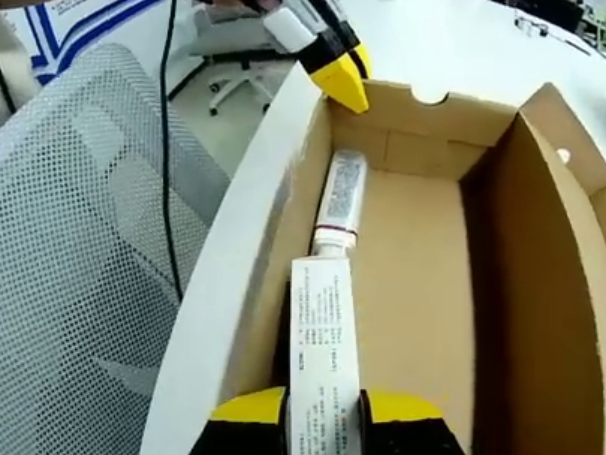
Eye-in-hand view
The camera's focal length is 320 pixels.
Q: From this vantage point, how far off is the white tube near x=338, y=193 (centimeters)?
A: 22.2 centimetres.
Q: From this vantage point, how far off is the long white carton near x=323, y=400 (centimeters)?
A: 10.6 centimetres.
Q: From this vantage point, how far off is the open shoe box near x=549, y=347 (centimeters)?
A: 12.1 centimetres.
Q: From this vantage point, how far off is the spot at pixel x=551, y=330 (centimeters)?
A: 12.4 centimetres.
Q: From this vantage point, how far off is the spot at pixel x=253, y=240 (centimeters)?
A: 24.2 centimetres.
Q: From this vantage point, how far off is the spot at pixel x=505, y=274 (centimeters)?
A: 18.8 centimetres.
